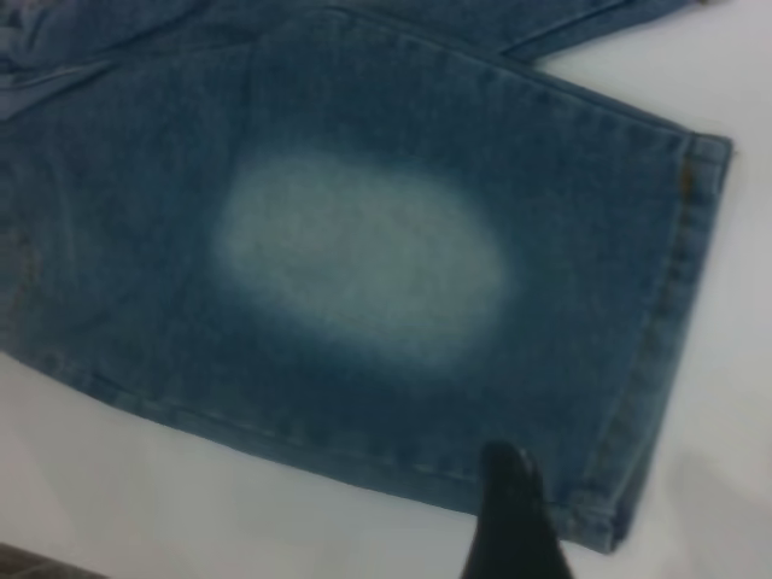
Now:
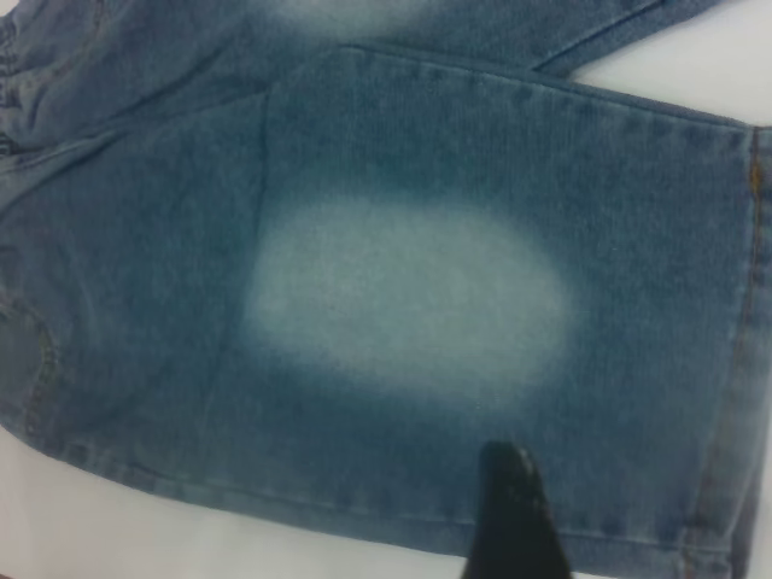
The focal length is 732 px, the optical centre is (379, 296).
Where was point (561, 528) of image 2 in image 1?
on the gripper
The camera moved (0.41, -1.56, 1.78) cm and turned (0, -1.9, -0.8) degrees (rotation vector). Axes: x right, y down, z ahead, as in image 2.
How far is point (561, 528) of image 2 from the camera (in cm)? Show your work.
Same point in image 1: it moves with the camera, so can't triangulate
Depth by eye ≈ 9.5 cm
